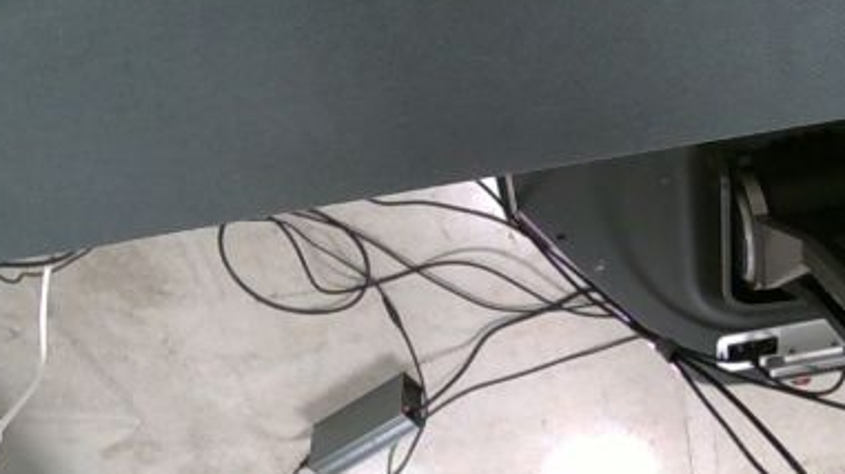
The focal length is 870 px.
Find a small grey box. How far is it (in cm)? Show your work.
Position in the image: (384, 415)
Opposite edges: (310, 457), (421, 394)
Apparent size = √((421 − 310)² + (457 − 394)²) = 128 px
True size ≈ 23.6 cm
Distance = focal length × true size ÷ apparent size = 870 × 23.6 ÷ 128 = 160.4 cm
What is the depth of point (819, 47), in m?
0.21
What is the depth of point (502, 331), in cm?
150.8
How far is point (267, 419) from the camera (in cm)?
160.1
